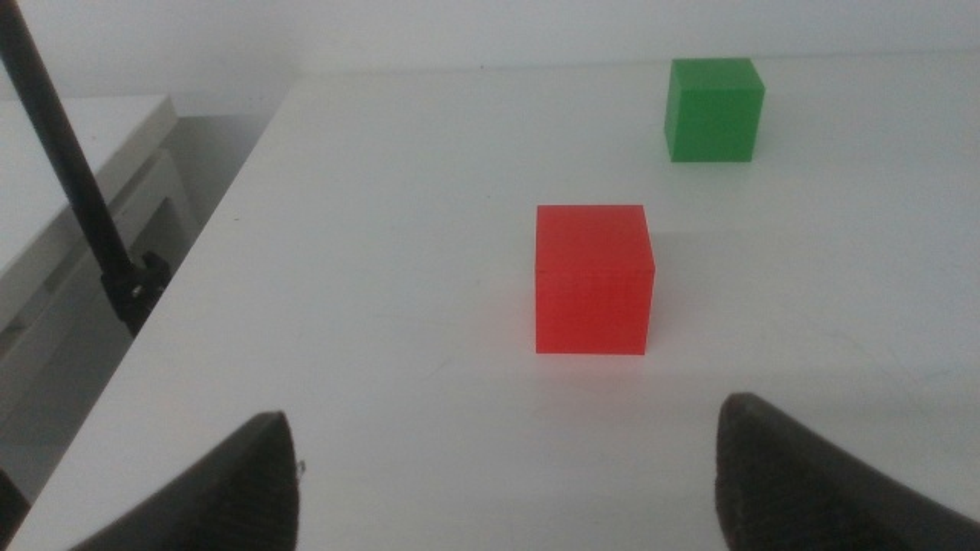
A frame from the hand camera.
The red cube at pixel (593, 262): how wide?
A. 4.8 centimetres
B. 2.2 centimetres
C. 1.0 centimetres
D. 10.4 centimetres
A.
Can u tell how long the red cube at pixel (593, 262) is
A. 40.0 centimetres
B. 22.1 centimetres
C. 12.2 centimetres
D. 6.8 centimetres
D.
The red cube at pixel (593, 262) and the green cube at pixel (715, 92): which is further from the camera?
A. the red cube
B. the green cube
B.
